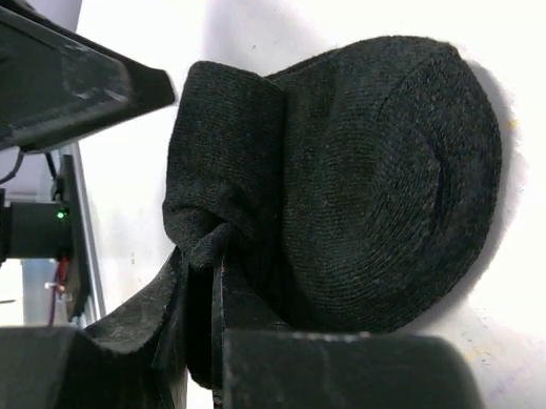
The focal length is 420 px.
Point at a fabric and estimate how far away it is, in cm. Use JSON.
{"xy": [344, 168], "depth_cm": 11.3}
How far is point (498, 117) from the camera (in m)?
0.091
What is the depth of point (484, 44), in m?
0.094
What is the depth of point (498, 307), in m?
0.088
